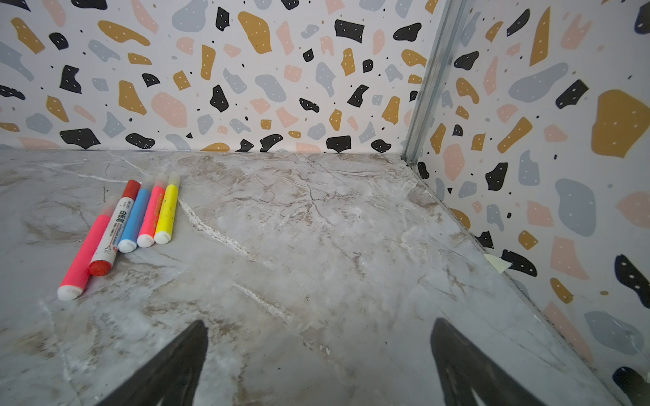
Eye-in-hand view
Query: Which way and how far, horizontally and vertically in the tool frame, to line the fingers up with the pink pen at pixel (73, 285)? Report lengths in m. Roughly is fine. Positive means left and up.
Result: (0.21, -0.06)
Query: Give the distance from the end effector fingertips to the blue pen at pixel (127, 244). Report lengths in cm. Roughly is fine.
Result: 25
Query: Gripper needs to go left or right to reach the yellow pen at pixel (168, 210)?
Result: left
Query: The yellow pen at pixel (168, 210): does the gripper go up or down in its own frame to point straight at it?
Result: down
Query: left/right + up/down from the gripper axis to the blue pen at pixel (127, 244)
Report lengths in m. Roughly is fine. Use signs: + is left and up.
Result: (0.20, -0.06)
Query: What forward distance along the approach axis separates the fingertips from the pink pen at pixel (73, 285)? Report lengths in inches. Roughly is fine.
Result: 3
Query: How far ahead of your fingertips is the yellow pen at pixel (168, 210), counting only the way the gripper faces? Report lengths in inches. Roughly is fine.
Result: 7
